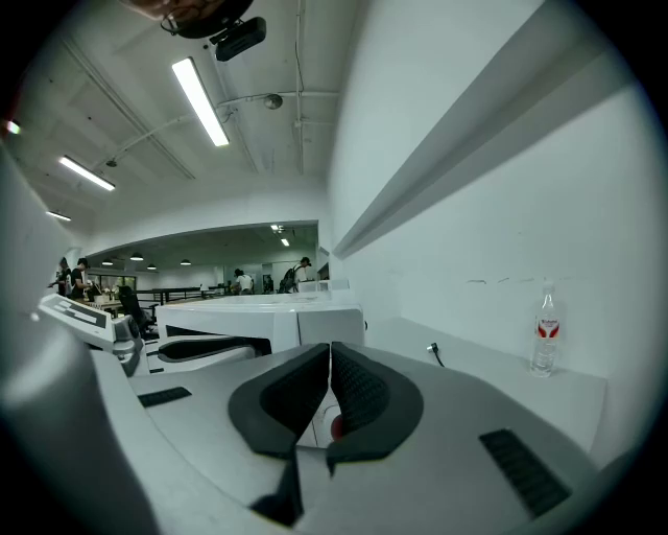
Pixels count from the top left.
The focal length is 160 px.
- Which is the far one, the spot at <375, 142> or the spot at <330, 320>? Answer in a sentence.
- It would be the spot at <375, 142>.
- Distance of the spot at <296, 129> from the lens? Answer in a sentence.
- It's roughly 1.89 meters from the lens.
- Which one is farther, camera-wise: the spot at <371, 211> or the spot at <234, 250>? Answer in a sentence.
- The spot at <234, 250> is farther.
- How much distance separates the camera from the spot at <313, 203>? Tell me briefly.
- Approximately 2.78 meters.
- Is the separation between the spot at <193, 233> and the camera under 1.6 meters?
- No
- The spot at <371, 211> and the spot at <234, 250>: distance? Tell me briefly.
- approx 4.34 meters
